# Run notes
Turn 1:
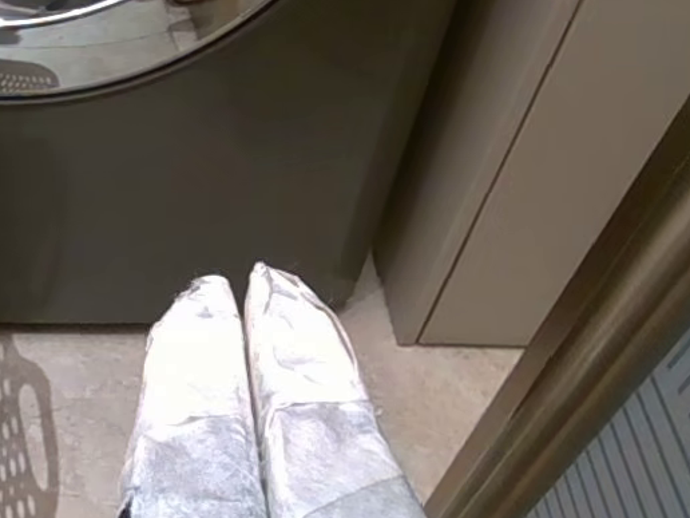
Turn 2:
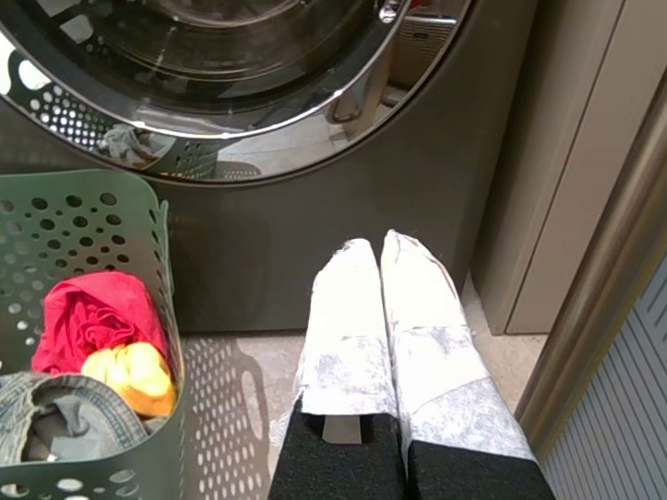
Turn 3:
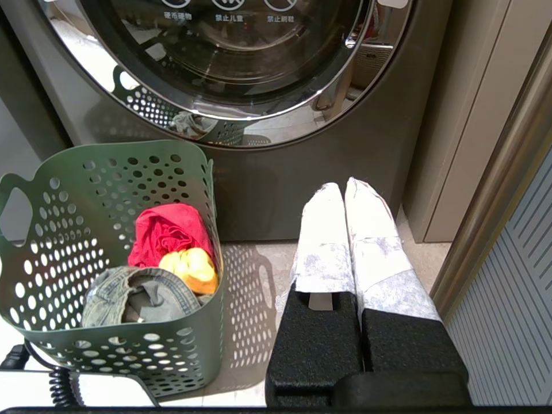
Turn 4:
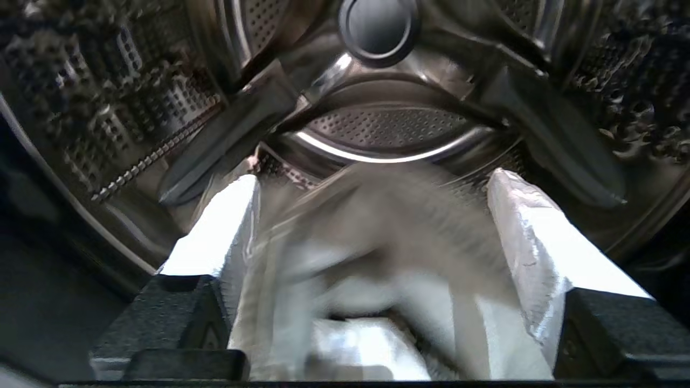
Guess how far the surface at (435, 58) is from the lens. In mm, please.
553 mm.

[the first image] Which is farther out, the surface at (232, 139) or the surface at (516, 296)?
The surface at (516, 296).

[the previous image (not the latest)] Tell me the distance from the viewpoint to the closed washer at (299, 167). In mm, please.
720 mm.

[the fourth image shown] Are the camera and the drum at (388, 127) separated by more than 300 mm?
Yes.

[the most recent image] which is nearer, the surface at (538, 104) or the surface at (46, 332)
The surface at (46, 332).

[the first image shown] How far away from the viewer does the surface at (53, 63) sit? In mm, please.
574 mm.

